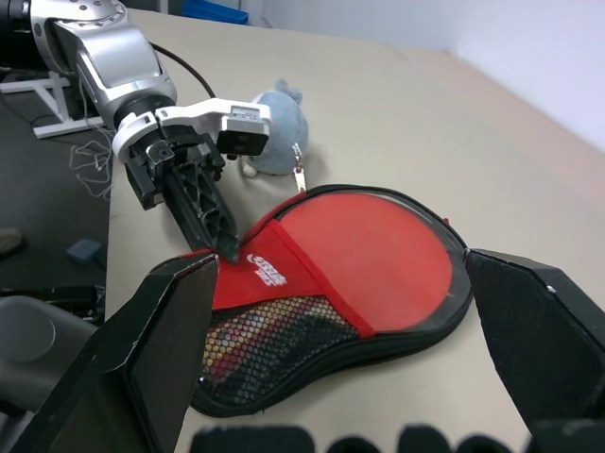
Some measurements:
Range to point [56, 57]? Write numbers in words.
twenty-eight centimetres
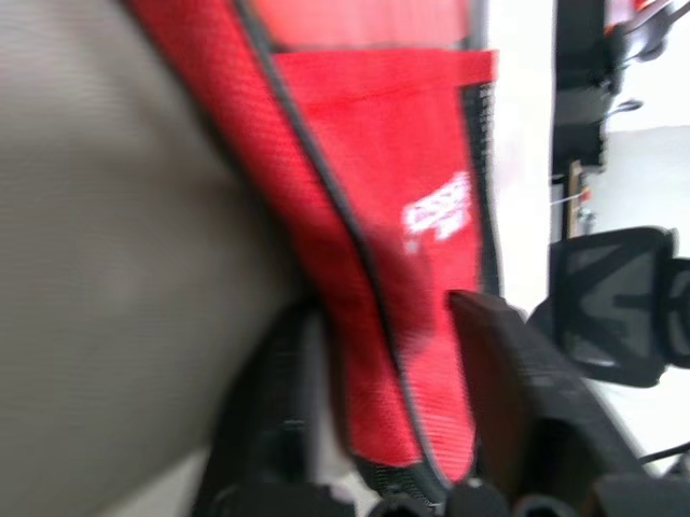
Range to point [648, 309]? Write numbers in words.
one hundred sixteen centimetres
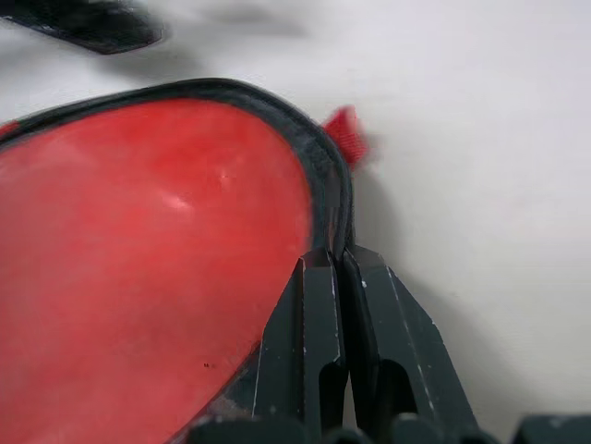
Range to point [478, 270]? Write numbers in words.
twelve centimetres
